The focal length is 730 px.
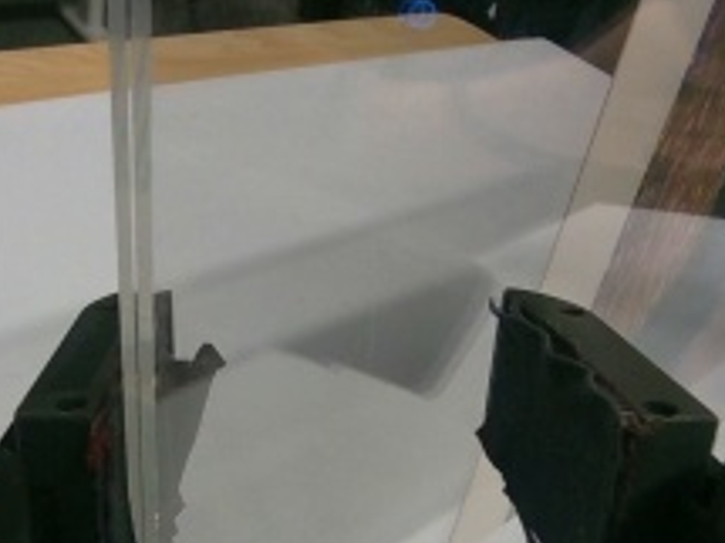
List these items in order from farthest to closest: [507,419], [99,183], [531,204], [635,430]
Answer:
[99,183], [531,204], [507,419], [635,430]

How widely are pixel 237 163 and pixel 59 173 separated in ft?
0.860

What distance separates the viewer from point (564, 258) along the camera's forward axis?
0.472 feet

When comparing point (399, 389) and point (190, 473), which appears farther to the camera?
point (399, 389)

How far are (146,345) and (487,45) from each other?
0.055 m

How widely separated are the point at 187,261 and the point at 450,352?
0.061m

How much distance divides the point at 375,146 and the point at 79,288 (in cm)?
20.1

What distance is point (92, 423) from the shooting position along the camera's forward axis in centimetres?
6.9

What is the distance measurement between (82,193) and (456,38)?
24.9 cm

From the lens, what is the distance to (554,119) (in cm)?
11.4

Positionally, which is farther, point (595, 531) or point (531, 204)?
point (531, 204)

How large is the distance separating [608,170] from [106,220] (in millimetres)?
213

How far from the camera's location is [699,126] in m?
0.167

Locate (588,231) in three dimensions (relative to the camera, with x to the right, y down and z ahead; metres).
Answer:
(0.042, -0.007, 0.148)

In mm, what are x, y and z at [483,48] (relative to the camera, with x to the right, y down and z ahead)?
(14, -27, 95)

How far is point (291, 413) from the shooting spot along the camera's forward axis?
9.7cm

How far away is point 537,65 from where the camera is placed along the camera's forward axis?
4.06 inches

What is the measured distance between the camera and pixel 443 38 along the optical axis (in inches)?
3.54

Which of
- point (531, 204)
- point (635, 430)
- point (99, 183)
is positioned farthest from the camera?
point (99, 183)

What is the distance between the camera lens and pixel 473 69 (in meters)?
0.095

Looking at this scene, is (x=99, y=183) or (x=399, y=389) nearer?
(x=399, y=389)

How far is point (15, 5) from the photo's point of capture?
5.917 feet

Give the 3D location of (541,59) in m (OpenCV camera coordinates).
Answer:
(0.023, -0.028, 0.103)
